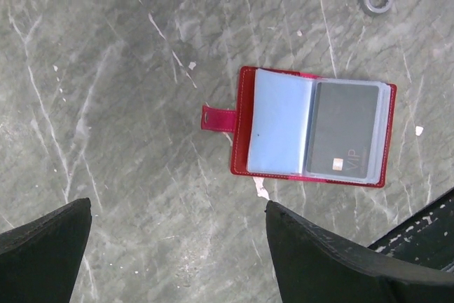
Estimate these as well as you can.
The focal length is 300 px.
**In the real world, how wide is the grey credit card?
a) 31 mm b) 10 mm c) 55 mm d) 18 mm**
c

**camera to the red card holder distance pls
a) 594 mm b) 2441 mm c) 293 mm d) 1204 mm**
c

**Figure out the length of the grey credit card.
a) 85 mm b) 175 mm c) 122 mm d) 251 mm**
a

